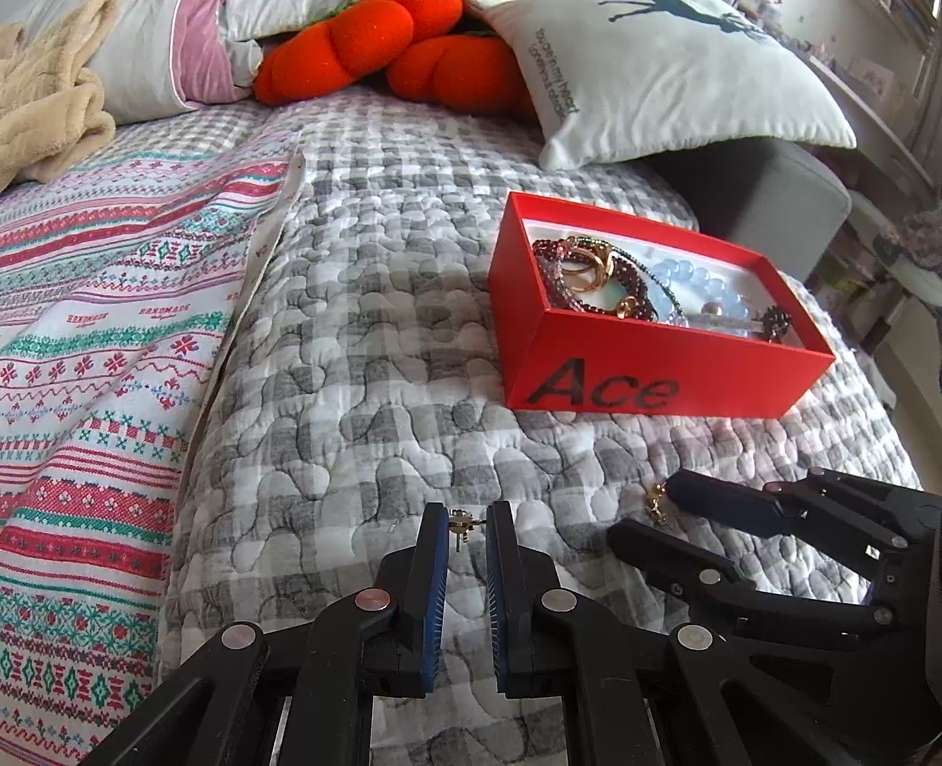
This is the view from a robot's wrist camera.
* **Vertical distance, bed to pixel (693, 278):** 4.4 cm
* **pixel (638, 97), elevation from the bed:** 10.9 cm
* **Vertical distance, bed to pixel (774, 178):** 9.5 cm
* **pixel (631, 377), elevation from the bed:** 2.5 cm
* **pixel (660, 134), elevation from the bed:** 7.9 cm
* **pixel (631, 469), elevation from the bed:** 0.0 cm
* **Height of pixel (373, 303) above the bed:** 0.0 cm
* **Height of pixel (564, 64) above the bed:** 11.7 cm
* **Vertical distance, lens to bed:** 14.1 cm
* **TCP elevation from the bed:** 2.1 cm
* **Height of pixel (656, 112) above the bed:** 10.1 cm
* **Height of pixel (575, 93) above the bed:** 9.0 cm
